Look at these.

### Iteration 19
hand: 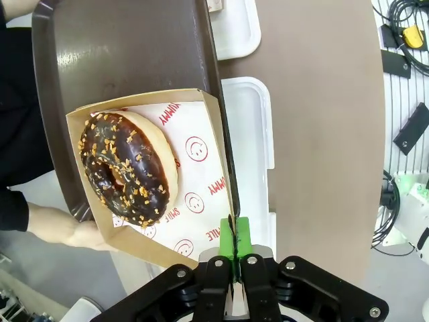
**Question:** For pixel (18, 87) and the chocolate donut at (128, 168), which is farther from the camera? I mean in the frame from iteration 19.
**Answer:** pixel (18, 87)

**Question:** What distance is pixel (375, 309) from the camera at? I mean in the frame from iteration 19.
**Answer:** 6.1 cm


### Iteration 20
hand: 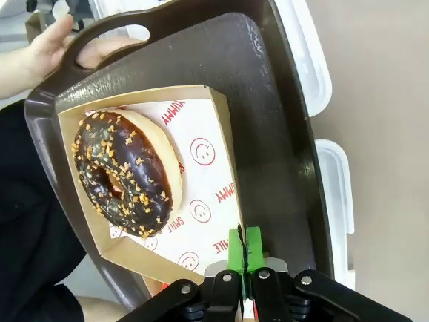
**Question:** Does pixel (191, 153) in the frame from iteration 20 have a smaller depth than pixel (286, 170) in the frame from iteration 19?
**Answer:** yes

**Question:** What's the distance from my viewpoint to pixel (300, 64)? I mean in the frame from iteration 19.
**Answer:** 42.0 cm

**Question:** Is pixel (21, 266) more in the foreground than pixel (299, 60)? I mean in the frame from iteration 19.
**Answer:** no

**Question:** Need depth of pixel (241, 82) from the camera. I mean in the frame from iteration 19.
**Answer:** 43.0 cm

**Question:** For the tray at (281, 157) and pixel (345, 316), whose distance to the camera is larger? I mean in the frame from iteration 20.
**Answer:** the tray at (281, 157)

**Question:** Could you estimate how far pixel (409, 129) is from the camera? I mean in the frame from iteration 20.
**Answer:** 35.7 cm

